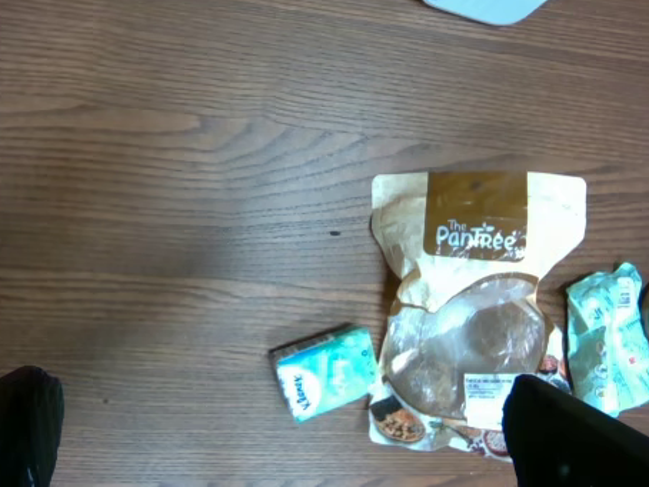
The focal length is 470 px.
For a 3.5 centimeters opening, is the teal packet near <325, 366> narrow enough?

no

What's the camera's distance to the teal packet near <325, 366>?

Somewhere near 348 millimeters.

